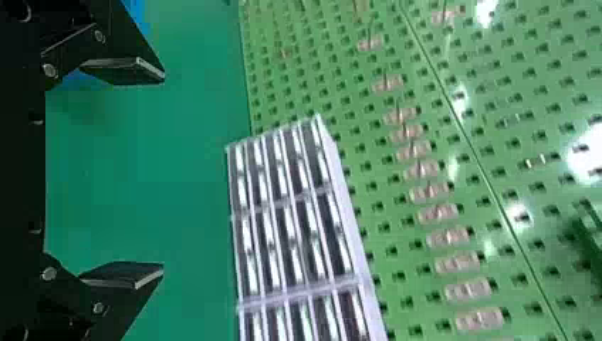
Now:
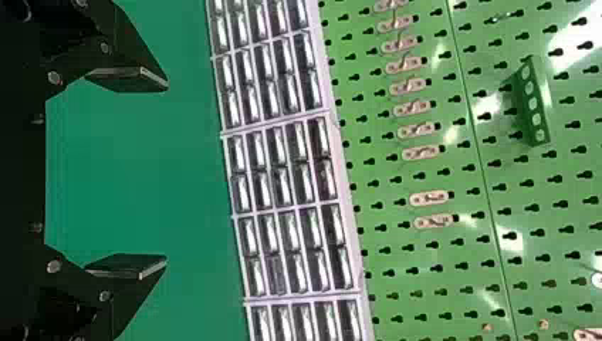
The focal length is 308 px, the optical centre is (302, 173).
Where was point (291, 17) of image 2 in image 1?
[314, 176]
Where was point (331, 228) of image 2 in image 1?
out of view
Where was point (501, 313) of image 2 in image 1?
out of view
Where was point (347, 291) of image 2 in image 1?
out of view
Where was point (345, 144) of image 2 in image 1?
[383, 307]
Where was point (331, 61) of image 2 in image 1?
[357, 211]
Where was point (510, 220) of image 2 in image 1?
out of view
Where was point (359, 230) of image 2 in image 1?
out of view
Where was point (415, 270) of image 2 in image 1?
out of view
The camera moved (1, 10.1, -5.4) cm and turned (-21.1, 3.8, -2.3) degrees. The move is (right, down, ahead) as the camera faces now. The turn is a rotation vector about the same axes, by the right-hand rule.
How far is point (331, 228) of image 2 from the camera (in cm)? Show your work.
Same point in image 1: out of view, so can't triangulate
Depth ≈ 56.8 cm
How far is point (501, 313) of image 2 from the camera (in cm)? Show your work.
Same point in image 1: out of view, so can't triangulate
Depth ≈ 61.4 cm
